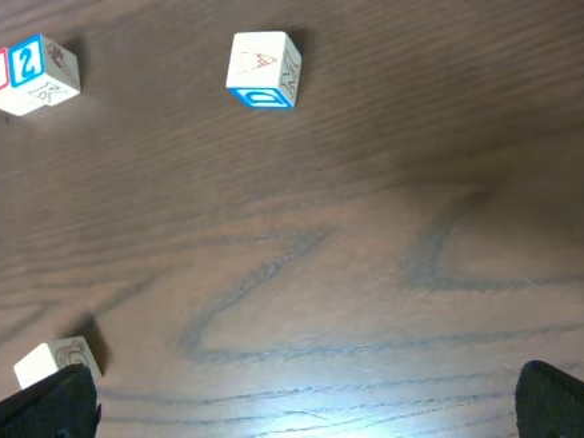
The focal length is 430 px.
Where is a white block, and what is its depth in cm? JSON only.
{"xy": [264, 72], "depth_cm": 22.3}
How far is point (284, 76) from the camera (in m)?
0.228
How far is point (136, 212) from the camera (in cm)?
27.4
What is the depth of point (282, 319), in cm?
23.7
